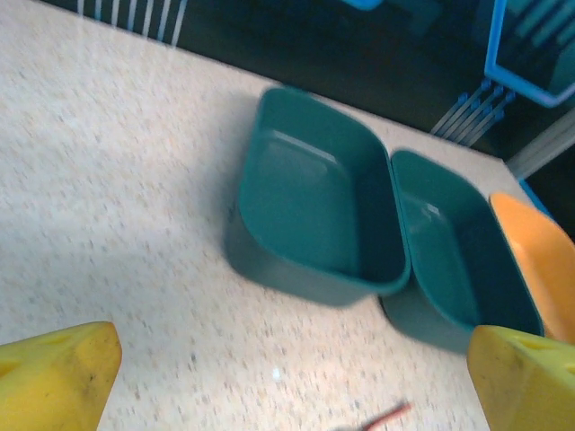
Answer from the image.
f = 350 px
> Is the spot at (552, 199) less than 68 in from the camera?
yes
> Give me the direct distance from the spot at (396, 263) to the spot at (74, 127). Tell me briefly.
Around 12.5 in.
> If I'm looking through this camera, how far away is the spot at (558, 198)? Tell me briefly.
29.3 in.
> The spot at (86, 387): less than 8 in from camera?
yes
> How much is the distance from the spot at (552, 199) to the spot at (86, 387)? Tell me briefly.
36.3 in or so.
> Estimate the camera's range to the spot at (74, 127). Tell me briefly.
It's roughly 12.4 in from the lens.
